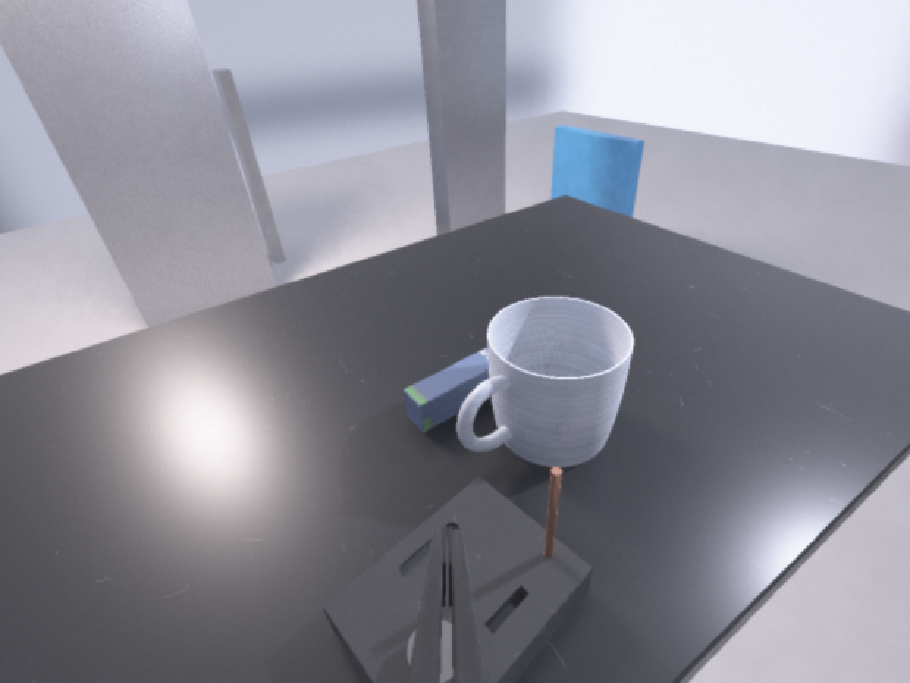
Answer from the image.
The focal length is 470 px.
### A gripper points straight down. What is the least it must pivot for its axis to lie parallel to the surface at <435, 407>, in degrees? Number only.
1

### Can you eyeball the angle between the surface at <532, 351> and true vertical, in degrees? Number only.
4

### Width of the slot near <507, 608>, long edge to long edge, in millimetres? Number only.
6

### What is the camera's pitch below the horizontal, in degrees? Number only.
36

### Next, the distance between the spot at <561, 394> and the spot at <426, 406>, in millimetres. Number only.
113

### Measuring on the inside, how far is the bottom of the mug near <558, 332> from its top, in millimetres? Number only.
84

